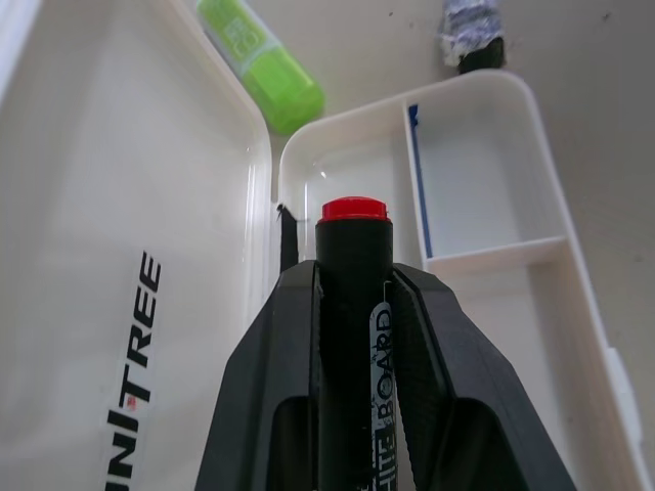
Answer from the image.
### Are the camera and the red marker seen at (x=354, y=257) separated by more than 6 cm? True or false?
True

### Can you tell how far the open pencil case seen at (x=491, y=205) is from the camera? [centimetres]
Roughly 16.5 cm from the viewpoint.

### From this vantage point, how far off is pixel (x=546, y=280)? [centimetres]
About 15.0 cm.

